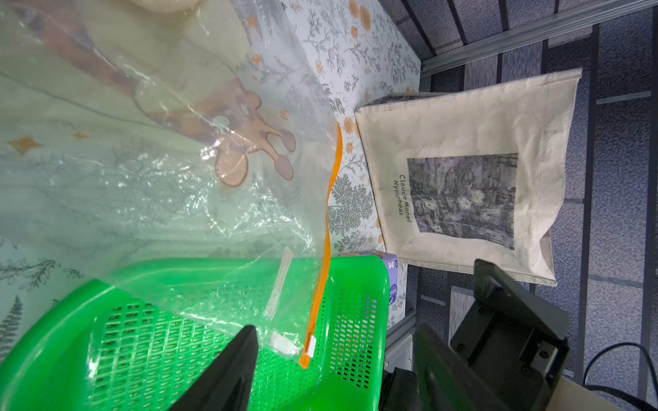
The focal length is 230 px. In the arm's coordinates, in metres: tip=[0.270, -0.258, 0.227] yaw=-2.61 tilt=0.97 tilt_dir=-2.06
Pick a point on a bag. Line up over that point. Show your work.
Bag: at (464, 154)
Spot straight below the gripper: (168, 257)
Error right in the image ~ 0.353 m
Error up in the image ~ 0.117 m
Image right, in the arm's axes = (cos(yaw), sin(yaw)) = (cos(-2.61), sin(-2.61)) = (-0.862, -0.507)
Image up, in the arm's axes = (-sin(yaw), cos(yaw)) = (0.507, -0.862)
Move = error right * image right + error up * image up = 0.353 * (-0.862, -0.507) + 0.117 * (0.507, -0.862) = (-0.245, -0.280) m
Target = tip + move = (0.270, -0.258) + (-0.245, -0.280) = (0.025, -0.538) m
Length of the move = sqrt((-0.245)**2 + (-0.280)**2) = 0.372 m
Lined up before the move (within 0.02 m)? 0.372 >= 0.02, so no
